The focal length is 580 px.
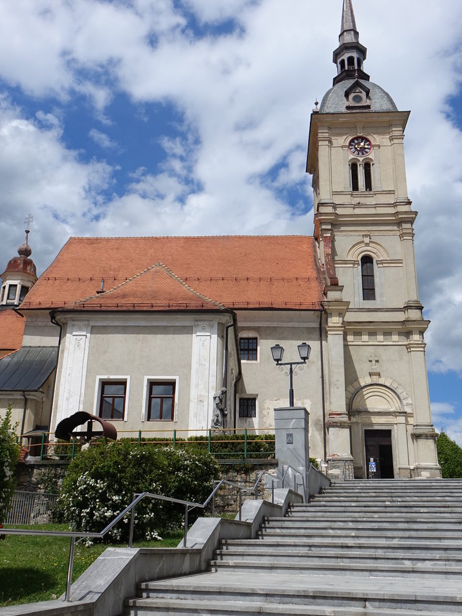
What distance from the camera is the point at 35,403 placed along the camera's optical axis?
24690 millimetres

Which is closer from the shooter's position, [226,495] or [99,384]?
[226,495]

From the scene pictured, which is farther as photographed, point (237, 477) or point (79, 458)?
point (237, 477)

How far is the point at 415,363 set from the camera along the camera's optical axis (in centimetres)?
3164

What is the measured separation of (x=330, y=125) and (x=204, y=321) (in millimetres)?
21696

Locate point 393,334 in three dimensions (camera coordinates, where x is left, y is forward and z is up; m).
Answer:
(-9.11, 32.43, -1.48)

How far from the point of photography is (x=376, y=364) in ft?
105

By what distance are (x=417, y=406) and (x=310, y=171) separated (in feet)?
65.0

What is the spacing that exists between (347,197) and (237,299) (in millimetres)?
10456

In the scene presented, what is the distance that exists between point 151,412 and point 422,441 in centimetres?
1613

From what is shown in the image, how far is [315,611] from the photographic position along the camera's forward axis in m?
6.56

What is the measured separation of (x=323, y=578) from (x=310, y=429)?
828 inches

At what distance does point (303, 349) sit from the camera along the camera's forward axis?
17472 millimetres

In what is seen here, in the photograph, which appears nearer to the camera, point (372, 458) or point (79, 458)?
point (79, 458)

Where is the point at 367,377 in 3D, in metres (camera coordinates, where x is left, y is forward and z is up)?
(-7.51, 31.66, -3.84)

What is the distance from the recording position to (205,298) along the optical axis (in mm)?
23318

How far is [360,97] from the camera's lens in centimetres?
3974

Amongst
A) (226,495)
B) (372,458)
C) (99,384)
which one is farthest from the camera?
(372,458)

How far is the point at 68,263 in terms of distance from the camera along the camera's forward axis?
34.0 metres

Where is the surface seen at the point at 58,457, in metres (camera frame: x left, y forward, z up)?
(5.65, 18.57, -4.89)

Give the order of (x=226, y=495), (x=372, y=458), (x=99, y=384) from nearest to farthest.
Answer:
1. (x=226, y=495)
2. (x=99, y=384)
3. (x=372, y=458)

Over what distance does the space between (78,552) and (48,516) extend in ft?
23.7

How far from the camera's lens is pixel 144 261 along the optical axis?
3452 cm
